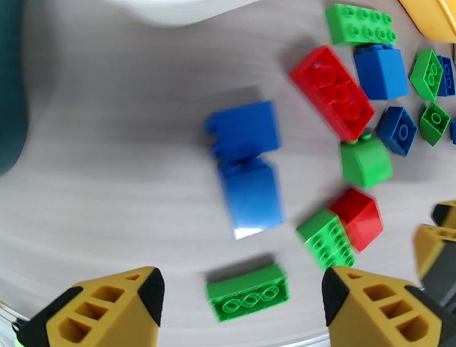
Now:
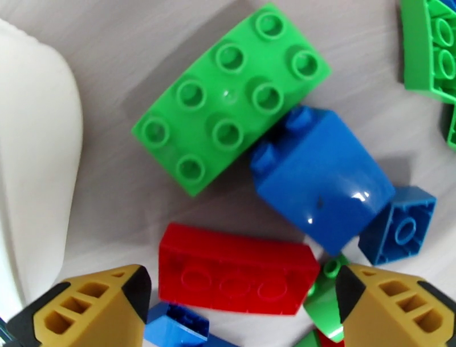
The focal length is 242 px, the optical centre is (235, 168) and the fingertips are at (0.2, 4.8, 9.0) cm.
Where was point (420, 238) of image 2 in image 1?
[408, 146]
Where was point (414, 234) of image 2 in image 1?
[406, 138]
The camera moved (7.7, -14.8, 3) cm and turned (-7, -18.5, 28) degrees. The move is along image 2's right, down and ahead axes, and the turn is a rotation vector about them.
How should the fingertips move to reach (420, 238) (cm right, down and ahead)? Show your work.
In image 1: (408, 146)
Lens distortion: too large to triangulate
Depth ~ 8.5 cm
Right of the camera ~ 9.0 cm
Down from the camera ~ 3.4 cm
Offset = (right, down, depth) - fingertips = (9.0, 3.4, 8.5) - (0.2, 4.8, 9.0) = (8.8, -1.4, -0.5) cm
Between the fingers? no
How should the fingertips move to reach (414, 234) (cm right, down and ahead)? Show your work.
In image 1: (406, 138)
Lens distortion: too large to triangulate
Depth ~ 8.8 cm
Right of the camera ~ 8.7 cm
Down from the camera ~ 3.2 cm
Offset = (right, down, depth) - fingertips = (8.7, 3.2, 8.8) - (0.2, 4.8, 9.0) = (8.5, -1.6, -0.2) cm
Between the fingers? no
